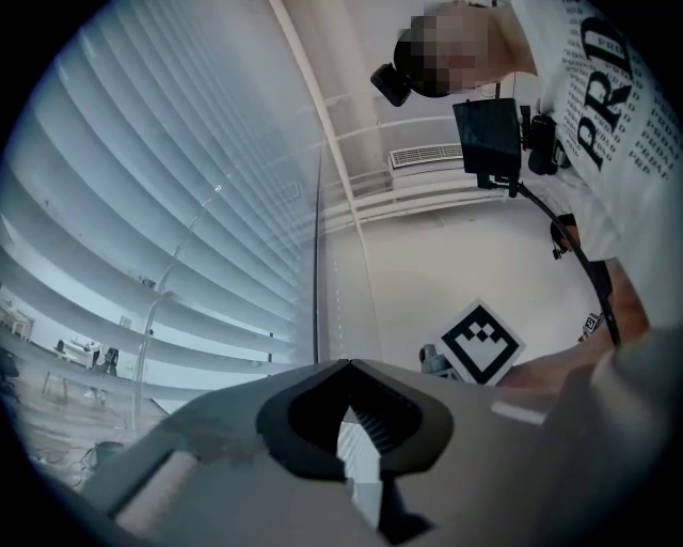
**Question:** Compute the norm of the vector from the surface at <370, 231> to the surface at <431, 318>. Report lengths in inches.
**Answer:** Around 47.7 in.

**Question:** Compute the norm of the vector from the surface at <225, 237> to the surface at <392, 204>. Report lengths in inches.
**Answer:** Around 67.6 in.

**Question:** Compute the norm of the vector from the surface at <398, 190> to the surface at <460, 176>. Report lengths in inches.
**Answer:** Around 32.0 in.

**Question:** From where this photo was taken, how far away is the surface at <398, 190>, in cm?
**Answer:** Around 148.0 cm.

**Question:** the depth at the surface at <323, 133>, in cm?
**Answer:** Around 77.2 cm.

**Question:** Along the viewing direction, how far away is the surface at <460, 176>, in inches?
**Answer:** Around 56.2 in.

